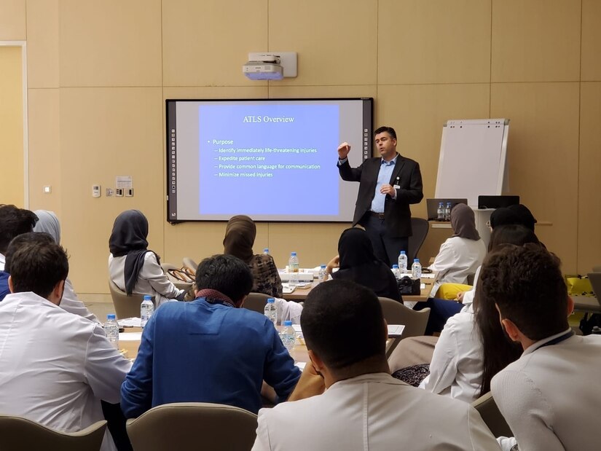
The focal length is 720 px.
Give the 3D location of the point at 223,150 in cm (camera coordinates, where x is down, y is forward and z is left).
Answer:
(-91, 870, 93)

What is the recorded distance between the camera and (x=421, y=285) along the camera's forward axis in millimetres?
5668

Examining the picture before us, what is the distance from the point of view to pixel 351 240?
4539mm

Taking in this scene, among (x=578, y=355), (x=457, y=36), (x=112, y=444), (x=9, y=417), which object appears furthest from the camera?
(x=457, y=36)

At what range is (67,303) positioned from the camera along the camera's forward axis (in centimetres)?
380

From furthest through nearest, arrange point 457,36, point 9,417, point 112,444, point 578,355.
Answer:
point 457,36
point 112,444
point 9,417
point 578,355

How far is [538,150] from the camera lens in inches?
324

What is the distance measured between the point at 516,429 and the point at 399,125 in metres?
6.97

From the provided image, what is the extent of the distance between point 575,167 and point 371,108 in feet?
7.92

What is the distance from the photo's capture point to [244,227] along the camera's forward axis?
15.5 feet

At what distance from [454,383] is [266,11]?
670cm

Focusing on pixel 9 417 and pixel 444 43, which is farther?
pixel 444 43

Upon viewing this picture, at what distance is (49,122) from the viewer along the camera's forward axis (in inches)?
361

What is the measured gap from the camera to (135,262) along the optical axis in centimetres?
515

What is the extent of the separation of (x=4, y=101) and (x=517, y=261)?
352 inches

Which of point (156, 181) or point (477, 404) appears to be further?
point (156, 181)

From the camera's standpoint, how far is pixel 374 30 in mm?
8391

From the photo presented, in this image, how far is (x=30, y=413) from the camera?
250cm

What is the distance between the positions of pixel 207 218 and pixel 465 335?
639 cm

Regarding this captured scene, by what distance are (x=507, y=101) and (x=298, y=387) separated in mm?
6821

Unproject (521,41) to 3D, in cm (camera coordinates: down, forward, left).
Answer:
(-209, 818, -251)

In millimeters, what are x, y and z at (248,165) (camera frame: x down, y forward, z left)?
(-727, 8672, 622)

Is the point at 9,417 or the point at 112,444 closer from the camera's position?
the point at 9,417
